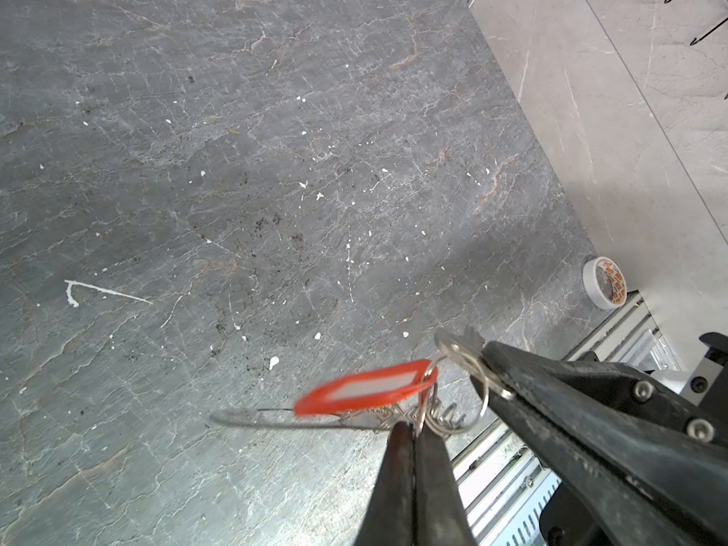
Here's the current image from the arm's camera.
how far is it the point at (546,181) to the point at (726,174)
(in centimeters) I get 27.9 cm.
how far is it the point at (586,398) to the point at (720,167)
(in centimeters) I get 68.4 cm.
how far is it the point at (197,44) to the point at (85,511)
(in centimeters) I get 47.4 cm.
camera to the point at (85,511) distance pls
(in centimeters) Its depth is about 33.5 cm.
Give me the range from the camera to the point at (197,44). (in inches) 18.7 in or so.
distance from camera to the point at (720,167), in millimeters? Somewhere near 484 mm.
